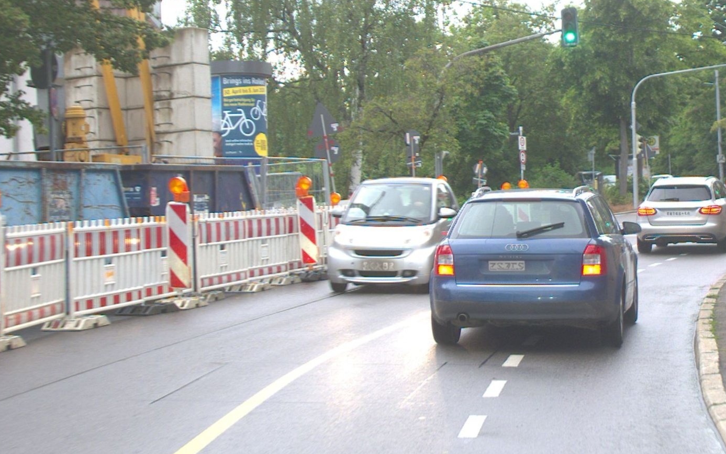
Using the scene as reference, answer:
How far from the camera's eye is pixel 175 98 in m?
32.0

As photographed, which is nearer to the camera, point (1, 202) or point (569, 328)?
point (569, 328)

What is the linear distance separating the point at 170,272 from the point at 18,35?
6.85 metres

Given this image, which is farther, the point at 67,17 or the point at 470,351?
the point at 67,17

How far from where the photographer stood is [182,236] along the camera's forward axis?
70.7 ft

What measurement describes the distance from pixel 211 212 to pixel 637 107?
183 feet

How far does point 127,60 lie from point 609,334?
44.0ft

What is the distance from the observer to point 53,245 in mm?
17394

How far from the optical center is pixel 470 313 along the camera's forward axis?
1512 centimetres

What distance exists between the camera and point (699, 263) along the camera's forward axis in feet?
99.6

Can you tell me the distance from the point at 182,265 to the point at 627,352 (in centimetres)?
741

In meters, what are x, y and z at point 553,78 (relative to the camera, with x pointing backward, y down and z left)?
(-78.68, -6.47, -8.39)

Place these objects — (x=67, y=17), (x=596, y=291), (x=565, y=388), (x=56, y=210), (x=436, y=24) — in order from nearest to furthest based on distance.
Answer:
1. (x=565, y=388)
2. (x=596, y=291)
3. (x=56, y=210)
4. (x=67, y=17)
5. (x=436, y=24)

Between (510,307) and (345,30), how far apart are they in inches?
1574

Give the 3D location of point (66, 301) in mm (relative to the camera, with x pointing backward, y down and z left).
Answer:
(-18140, 742, 2983)

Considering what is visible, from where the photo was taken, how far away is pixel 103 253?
18958 millimetres

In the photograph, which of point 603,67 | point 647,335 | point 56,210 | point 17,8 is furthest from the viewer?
point 603,67

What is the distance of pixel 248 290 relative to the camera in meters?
24.6

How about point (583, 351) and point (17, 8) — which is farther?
point (17, 8)

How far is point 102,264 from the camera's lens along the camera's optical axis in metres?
19.0

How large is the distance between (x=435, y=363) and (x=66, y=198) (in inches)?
266

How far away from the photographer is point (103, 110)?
3315cm

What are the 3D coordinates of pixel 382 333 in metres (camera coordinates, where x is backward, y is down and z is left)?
(-17.38, 1.03, -0.20)
